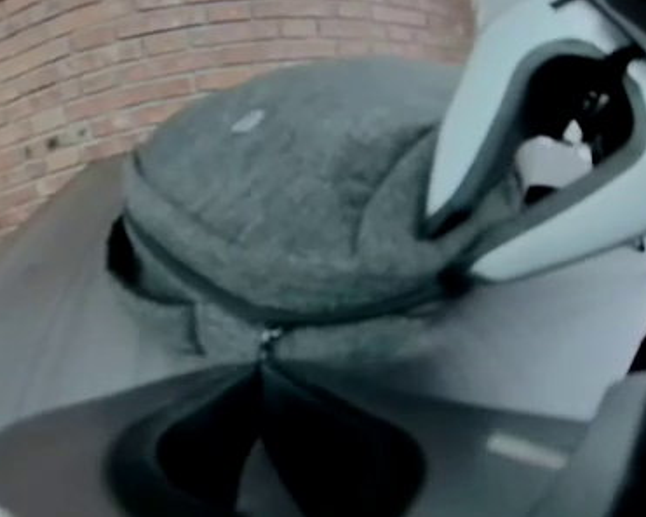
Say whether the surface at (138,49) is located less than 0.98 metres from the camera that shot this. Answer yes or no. Yes
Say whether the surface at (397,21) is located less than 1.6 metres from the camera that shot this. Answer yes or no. Yes
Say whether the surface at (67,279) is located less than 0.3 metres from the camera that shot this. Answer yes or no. Yes
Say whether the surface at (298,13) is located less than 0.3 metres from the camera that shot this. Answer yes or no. No
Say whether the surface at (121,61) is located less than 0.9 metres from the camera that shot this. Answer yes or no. Yes
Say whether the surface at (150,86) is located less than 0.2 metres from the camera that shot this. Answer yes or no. No
